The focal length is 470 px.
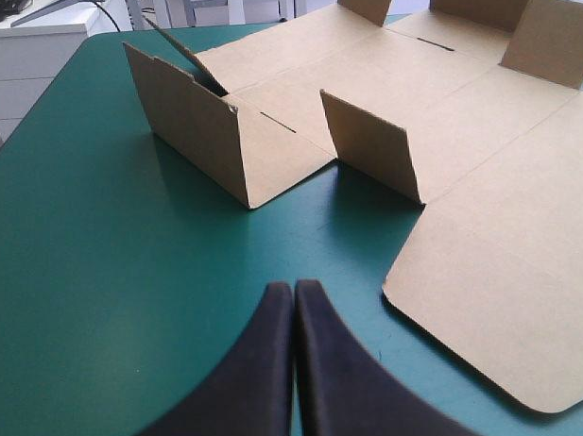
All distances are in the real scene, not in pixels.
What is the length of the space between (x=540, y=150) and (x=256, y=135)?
259 millimetres

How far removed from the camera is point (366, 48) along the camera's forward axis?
582 millimetres

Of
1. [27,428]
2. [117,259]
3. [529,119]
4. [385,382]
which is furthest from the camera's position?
[529,119]

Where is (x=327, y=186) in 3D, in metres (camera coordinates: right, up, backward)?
(0.031, 0.027, -0.396)

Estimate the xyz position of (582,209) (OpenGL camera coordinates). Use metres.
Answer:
(0.222, 0.007, -0.363)

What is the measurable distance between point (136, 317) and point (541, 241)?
0.936 feet

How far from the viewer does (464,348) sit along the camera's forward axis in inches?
11.08

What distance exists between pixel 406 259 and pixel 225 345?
13.8 centimetres

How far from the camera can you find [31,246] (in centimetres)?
35.9

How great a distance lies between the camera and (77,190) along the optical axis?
0.406m

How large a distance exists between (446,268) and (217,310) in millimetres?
158

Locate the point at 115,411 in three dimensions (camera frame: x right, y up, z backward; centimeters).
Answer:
(-9.7, -10.7, -26.6)

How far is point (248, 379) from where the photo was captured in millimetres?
76

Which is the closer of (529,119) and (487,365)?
(487,365)

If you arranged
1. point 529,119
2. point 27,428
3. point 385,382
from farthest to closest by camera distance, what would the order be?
point 529,119
point 27,428
point 385,382

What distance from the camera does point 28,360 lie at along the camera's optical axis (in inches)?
11.41

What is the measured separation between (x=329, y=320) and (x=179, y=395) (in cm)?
20.4

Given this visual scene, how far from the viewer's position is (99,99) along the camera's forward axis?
1.712 ft

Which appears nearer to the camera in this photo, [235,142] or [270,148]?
[235,142]

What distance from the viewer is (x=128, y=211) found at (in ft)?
1.256

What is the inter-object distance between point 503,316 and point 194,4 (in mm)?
2605

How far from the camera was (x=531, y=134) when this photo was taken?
435 mm
